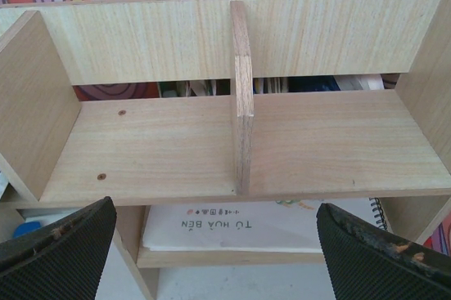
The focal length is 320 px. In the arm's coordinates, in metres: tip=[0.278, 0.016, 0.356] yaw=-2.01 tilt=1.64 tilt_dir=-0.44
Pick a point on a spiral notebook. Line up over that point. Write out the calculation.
Spiral notebook: at (281, 226)
Going straight down, the gripper lands at: (224, 299)
Offset right in the picture ≈ 0.063 m
Offset up in the picture ≈ 0.128 m
Picture right, in the arm's axes = (cos(yaw), sin(yaw)) = (cos(-2.01), sin(-2.01)) = (-0.425, -0.905)
Picture up, in the arm's axes = (-sin(yaw), cos(yaw)) = (0.905, -0.425)
Move = offset right × picture right + offset up × picture up = 0.063 × (-0.425, -0.905) + 0.128 × (0.905, -0.425) = (0.089, -0.111) m
Target = tip + move = (0.278, 0.016) + (0.089, -0.111) = (0.367, -0.095) m
Distance to move = √(0.089² + (-0.111)²) = 0.142 m
Lined up before the move (within 0.02 m)? 0.142 ≥ 0.02, so no
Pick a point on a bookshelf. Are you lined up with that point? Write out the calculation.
Bookshelf: at (403, 145)
Going straight down, the gripper lands at: (224, 299)
Offset right in the picture ≈ 0.172 m
Offset up in the picture ≈ 0.144 m
Picture right, in the arm's axes = (cos(yaw), sin(yaw)) = (cos(-2.01), sin(-2.01)) = (-0.425, -0.905)
Picture up, in the arm's axes = (-sin(yaw), cos(yaw)) = (0.905, -0.425)
Move = offset right × picture right + offset up × picture up = 0.172 × (-0.425, -0.905) + 0.144 × (0.905, -0.425) = (0.057, -0.217) m
Target = tip + move = (0.278, 0.016) + (0.057, -0.217) = (0.335, -0.201) m
Distance to move = √(0.057² + (-0.217)²) = 0.224 m
Lined up (within 0.02 m)? 0.224 ≥ 0.02, so no
